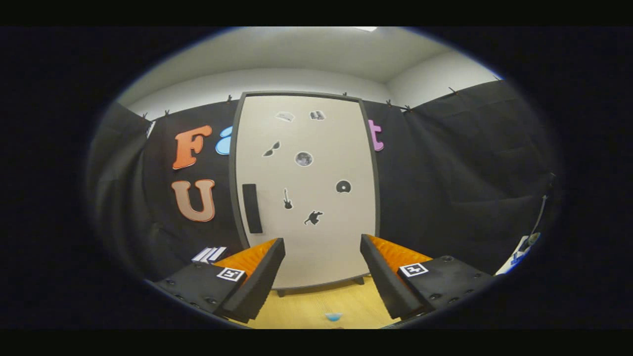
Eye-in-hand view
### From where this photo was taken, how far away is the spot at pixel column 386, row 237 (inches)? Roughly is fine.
46 in

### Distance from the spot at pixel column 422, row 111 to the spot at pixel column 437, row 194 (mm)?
741 mm

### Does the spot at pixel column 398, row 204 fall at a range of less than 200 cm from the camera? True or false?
true

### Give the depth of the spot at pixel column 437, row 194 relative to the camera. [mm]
902 mm

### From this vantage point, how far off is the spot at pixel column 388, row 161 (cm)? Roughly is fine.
120 cm

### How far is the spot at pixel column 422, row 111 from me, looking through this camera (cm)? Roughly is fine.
96 cm

